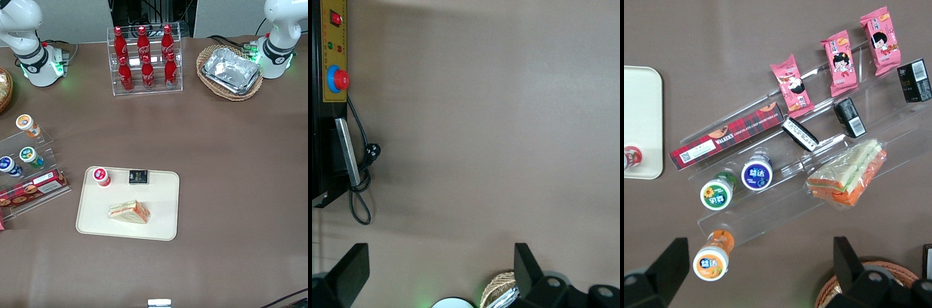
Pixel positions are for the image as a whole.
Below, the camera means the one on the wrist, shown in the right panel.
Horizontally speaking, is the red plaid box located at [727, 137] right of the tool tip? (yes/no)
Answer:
no
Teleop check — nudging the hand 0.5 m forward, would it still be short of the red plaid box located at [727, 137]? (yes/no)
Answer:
no
